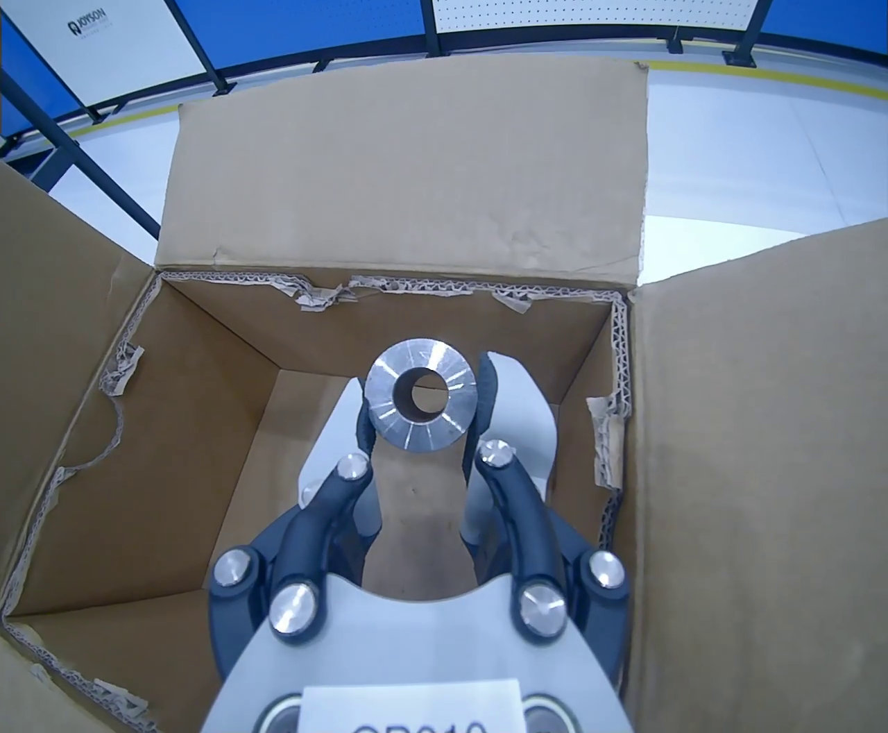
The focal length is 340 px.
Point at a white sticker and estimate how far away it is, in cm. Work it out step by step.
Position in the image: (413, 702)
Opposite edges: (301, 705), (524, 705)
Size in pixels = 524 - 301 = 223 px
Physical size ≈ 3.5 cm
Distance from the camera = focal length × physical size / size in pixels = 340 × 3.5 / 223 = 5.3 cm
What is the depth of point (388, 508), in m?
0.289
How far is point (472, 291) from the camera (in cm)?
18.5
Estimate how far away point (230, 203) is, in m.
0.226
